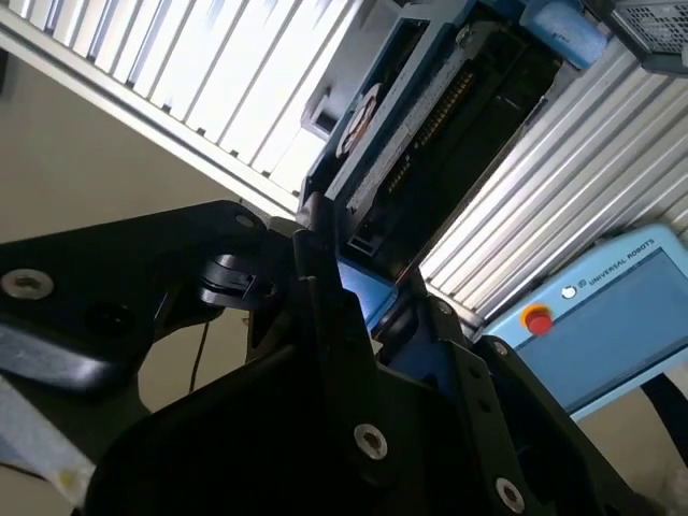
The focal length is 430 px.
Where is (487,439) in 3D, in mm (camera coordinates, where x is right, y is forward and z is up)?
(26, 76, -33)

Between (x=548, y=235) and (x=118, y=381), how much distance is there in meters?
0.526

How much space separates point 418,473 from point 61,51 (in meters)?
0.505

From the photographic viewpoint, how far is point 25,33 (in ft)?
1.330

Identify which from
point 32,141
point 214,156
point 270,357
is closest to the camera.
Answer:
point 270,357

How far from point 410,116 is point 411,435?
95mm

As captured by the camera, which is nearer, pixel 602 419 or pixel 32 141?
pixel 32 141

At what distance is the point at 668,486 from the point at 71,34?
2753 mm

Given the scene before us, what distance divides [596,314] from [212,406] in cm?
56.3

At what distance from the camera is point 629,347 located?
1.779ft

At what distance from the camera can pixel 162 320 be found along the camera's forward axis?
0.087m

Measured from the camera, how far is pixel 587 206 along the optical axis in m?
0.488

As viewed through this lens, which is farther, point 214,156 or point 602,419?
point 602,419

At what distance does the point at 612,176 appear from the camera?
0.470 metres

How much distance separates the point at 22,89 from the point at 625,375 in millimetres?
1575

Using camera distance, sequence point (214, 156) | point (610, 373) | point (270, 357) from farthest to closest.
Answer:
point (610, 373), point (214, 156), point (270, 357)

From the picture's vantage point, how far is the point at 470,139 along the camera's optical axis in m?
0.124

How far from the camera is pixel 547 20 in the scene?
0.109 metres

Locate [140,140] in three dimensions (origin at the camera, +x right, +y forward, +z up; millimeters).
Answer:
(-606, 1261, 348)

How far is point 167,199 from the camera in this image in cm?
135.7

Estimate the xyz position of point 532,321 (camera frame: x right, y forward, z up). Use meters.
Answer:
(0.226, 0.507, -0.078)

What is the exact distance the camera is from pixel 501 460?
0.240 ft

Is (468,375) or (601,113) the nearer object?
(468,375)
